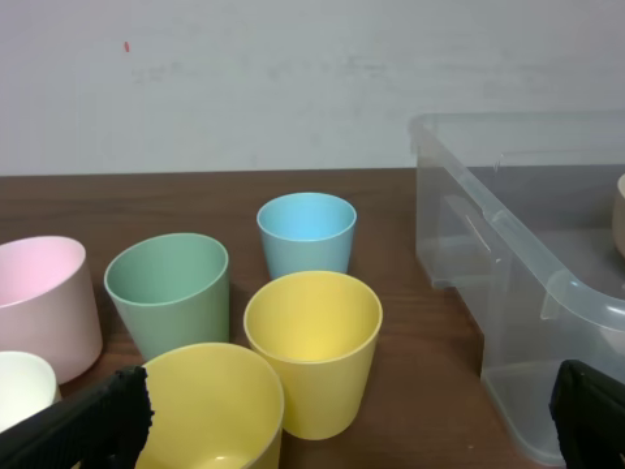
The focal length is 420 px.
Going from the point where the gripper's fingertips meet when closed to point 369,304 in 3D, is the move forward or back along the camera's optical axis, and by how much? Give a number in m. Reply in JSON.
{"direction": "forward", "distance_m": 0.154}

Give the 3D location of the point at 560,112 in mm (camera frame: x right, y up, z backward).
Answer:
(238, 117, -387)

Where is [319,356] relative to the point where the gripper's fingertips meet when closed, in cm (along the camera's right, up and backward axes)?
(0.0, -5.1, -20.1)

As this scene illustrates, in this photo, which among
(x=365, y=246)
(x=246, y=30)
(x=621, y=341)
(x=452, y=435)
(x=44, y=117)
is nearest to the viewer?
(x=621, y=341)

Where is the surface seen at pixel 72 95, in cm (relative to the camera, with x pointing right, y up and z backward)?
(-30.8, 17.9, -56.5)

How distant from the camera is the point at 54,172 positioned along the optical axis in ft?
2.029

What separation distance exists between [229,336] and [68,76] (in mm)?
435

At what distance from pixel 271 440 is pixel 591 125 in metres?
0.407

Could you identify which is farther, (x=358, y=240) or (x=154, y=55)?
(x=154, y=55)

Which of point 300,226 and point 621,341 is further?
point 300,226

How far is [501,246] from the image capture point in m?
0.231

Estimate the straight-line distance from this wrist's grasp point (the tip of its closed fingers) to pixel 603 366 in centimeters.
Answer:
15.8

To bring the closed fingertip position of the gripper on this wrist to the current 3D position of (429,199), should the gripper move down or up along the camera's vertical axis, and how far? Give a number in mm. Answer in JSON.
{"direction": "up", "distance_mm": 64}

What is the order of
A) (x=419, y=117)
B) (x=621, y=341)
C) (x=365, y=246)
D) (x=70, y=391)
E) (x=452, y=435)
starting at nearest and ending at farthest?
(x=621, y=341) < (x=452, y=435) < (x=70, y=391) < (x=419, y=117) < (x=365, y=246)

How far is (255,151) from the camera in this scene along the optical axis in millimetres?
600

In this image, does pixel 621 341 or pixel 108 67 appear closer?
pixel 621 341

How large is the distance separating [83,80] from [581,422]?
0.630 metres

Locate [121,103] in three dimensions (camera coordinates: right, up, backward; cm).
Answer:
(-24.7, 17.1, -56.8)

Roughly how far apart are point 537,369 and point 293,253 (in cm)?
17.3

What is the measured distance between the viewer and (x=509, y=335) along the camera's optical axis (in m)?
0.247

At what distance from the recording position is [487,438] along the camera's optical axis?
0.842 feet

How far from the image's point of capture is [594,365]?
0.604ft

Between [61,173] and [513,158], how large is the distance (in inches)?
23.30

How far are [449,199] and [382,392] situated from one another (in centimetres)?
14.6

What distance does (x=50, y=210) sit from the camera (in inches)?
20.77

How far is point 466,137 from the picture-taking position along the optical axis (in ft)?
1.249

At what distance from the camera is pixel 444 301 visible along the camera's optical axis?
368 mm
